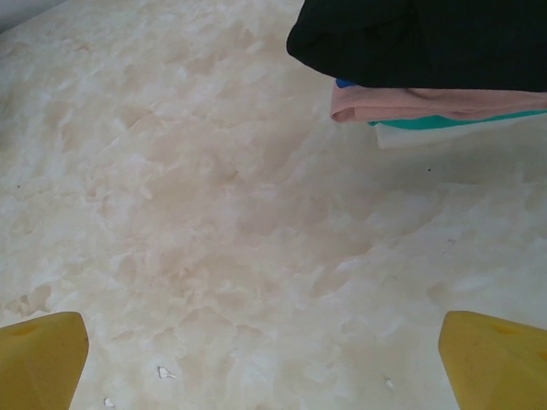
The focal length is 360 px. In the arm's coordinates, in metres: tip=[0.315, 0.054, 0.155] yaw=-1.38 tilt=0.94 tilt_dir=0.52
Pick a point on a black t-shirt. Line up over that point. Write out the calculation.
Black t-shirt: at (436, 24)
Going straight down, the gripper lands at: (359, 343)
Error right in the image ≈ 0.064 m
Error up in the image ≈ 0.122 m
Image right, in the arm's axes = (cos(yaw), sin(yaw)) = (cos(-1.38), sin(-1.38)) = (0.190, -0.982)
Image up, in the arm's axes = (-sin(yaw), cos(yaw)) = (0.982, 0.190)
Move = error right × image right + error up × image up = 0.064 × (0.190, -0.982) + 0.122 × (0.982, 0.190) = (0.132, -0.040) m
Goal = tip + move = (0.315, 0.054) + (0.132, -0.040) = (0.447, 0.014) m
Distance to move = √(0.132² + (-0.040)²) = 0.138 m
Lined up already (within 0.02 m)? 0.138 ≥ 0.02, so no
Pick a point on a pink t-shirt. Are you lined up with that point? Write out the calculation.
Pink t-shirt: at (408, 106)
Going straight down, the gripper lands at: (359, 343)
Error right in the image ≈ 0.050 m
Error up in the image ≈ 0.119 m
Image right, in the arm's axes = (cos(yaw), sin(yaw)) = (cos(-1.38), sin(-1.38)) = (0.190, -0.982)
Image up, in the arm's axes = (-sin(yaw), cos(yaw)) = (0.982, 0.190)
Move = error right × image right + error up × image up = 0.050 × (0.190, -0.982) + 0.119 × (0.982, 0.190) = (0.126, -0.026) m
Goal = tip + move = (0.315, 0.054) + (0.126, -0.026) = (0.441, 0.028) m
Distance to move = √(0.126² + (-0.026)²) = 0.129 m
Lined up (within 0.02 m)? 0.129 ≥ 0.02, so no
